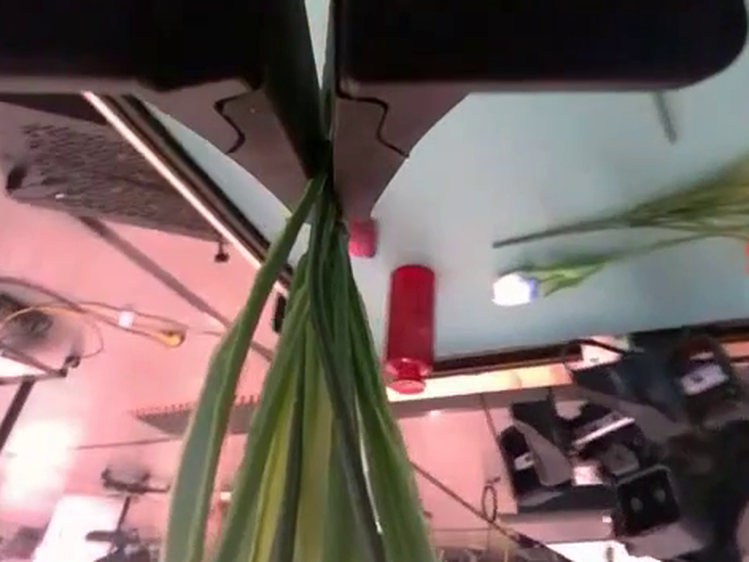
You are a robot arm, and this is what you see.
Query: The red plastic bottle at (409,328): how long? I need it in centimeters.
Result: 14.1
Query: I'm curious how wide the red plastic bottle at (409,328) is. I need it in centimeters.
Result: 4.8
